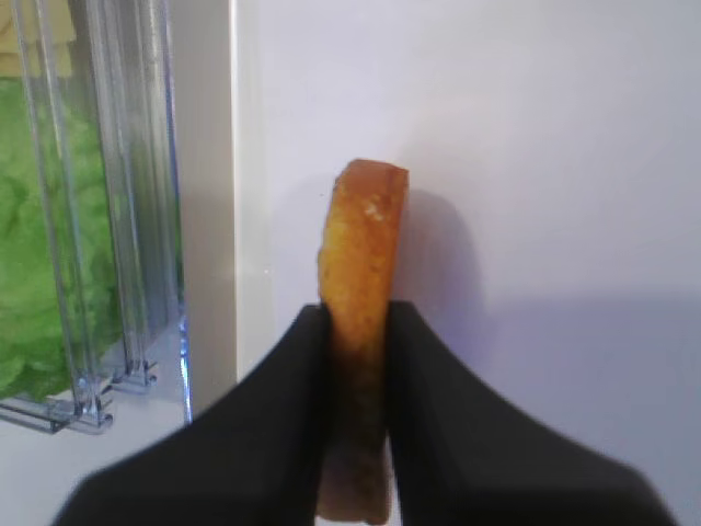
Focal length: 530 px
<question>Order the spot at (184, 238) and the spot at (341, 237) by distance to the camera: which is closest?
(a) the spot at (341, 237)
(b) the spot at (184, 238)</question>
<answer>(a) the spot at (341, 237)</answer>
<question>Order the spot at (156, 381) and the spot at (481, 361) by distance to the camera: which is closest?
(a) the spot at (156, 381)
(b) the spot at (481, 361)</question>
<answer>(b) the spot at (481, 361)</answer>
<question>Order the spot at (96, 223) and the spot at (349, 479) by distance to the camera: which is closest?
(a) the spot at (349, 479)
(b) the spot at (96, 223)</question>
<answer>(a) the spot at (349, 479)</answer>
<question>Can you tell how far the spot at (367, 235) is from the camera?
(a) 44 millimeters
(b) 28 millimeters
(c) 70 millimeters
(d) 111 millimeters</question>
<answer>(d) 111 millimeters</answer>
<question>Please estimate how far the spot at (341, 237) lies from the spot at (184, 238).
(a) 104 millimeters
(b) 47 millimeters</question>
<answer>(a) 104 millimeters</answer>
<question>Distance of the spot at (481, 361) relative to the spot at (156, 381)?
(a) 151 millimeters
(b) 95 millimeters
(c) 59 millimeters
(d) 242 millimeters</question>
<answer>(a) 151 millimeters</answer>
